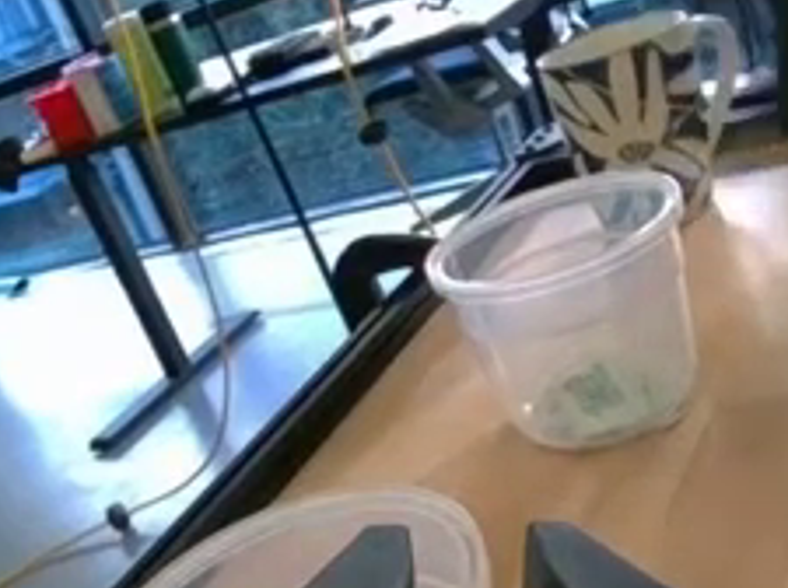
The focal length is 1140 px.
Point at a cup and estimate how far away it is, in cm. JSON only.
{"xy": [642, 113], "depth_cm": 61.2}
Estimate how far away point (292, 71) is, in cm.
231.9
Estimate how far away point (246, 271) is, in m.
3.76
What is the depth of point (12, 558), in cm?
270.7
